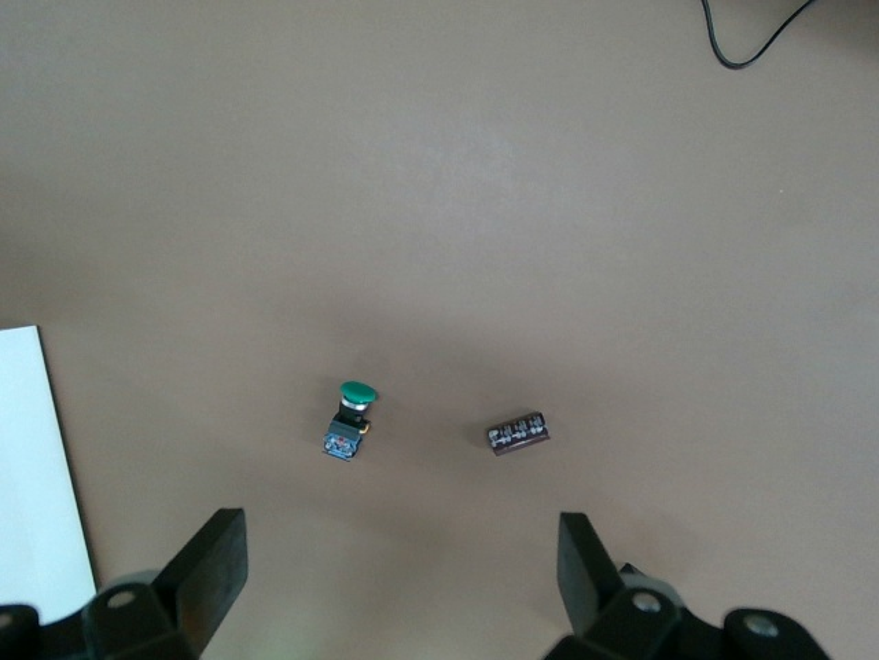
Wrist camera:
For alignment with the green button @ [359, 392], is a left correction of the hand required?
Yes.
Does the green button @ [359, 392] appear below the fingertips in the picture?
No.
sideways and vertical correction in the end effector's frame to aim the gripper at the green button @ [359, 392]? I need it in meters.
In gripper coordinates, pointing the fingers straight at the green button @ [359, 392] calls for a shift of 0.074 meters to the left and 0.050 meters down.
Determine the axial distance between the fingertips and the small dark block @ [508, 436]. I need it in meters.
0.387 meters ahead.
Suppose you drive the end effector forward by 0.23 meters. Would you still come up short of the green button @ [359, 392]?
Yes.
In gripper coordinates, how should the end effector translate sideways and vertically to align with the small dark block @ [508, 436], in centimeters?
It's 8.4 centimeters to the right and 9.6 centimeters down.
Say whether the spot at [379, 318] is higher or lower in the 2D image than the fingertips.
In the 2D image, the spot at [379, 318] appears higher than the fingertips.
